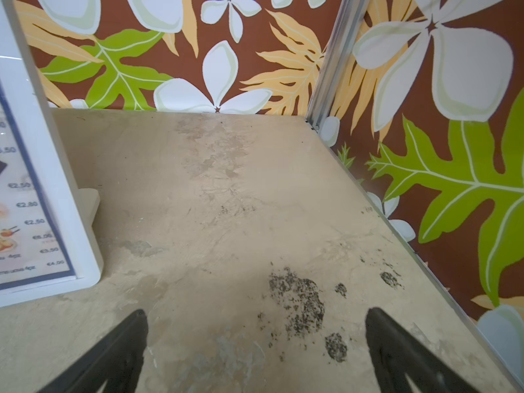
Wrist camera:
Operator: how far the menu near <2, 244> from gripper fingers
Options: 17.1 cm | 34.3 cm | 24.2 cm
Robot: 17.1 cm
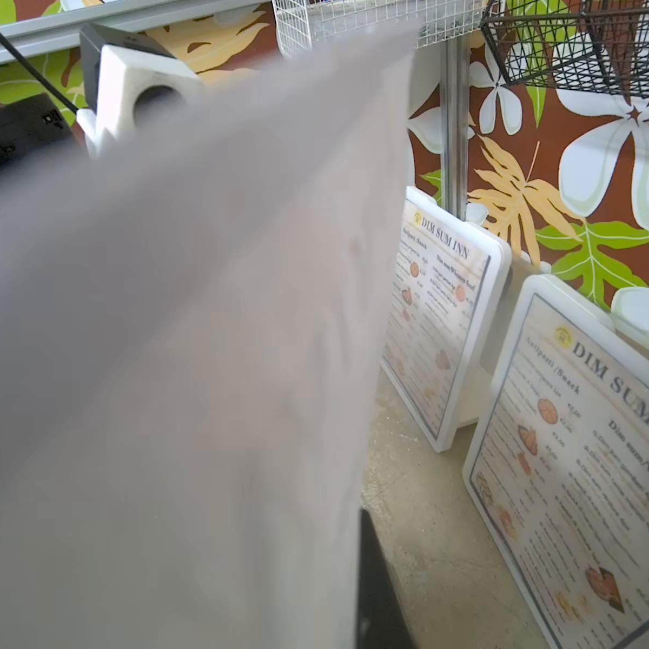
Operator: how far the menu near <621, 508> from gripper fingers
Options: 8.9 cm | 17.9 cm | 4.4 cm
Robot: 17.9 cm
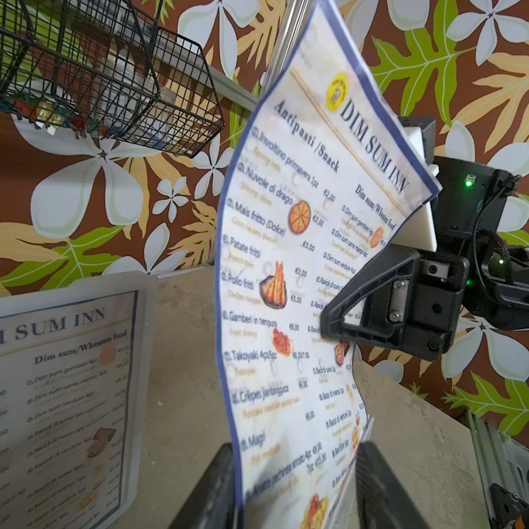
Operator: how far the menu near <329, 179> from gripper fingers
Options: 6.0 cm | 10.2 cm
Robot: 10.2 cm
